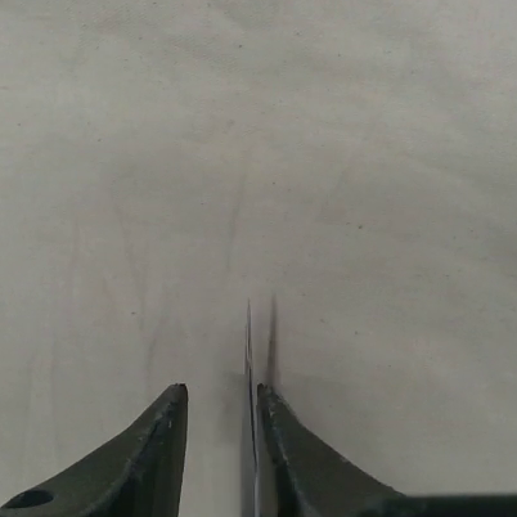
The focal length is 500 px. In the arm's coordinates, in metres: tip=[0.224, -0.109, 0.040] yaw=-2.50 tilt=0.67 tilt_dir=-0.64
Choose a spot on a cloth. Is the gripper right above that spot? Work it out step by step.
Cloth: at (419, 169)
Where the gripper would land: (239, 370)
Error right in the picture ≈ 0.053 m
Error up in the picture ≈ 0.065 m
Picture right, in the arm's axes = (cos(yaw), sin(yaw)) = (cos(-2.50), sin(-2.50)) = (-0.801, -0.598)
Picture up, in the arm's axes = (-sin(yaw), cos(yaw)) = (0.598, -0.801)
Move = error right · picture right + error up · picture up = 0.053 · (-0.801, -0.598) + 0.065 · (0.598, -0.801) = (-0.004, -0.084) m
Target = tip + move = (0.224, -0.109) + (-0.004, -0.084) = (0.220, -0.193) m
Distance to move = √((-0.004)² + (-0.084)²) = 0.084 m
Lined up (within 0.02 m)? 0.084 ≥ 0.02, so no
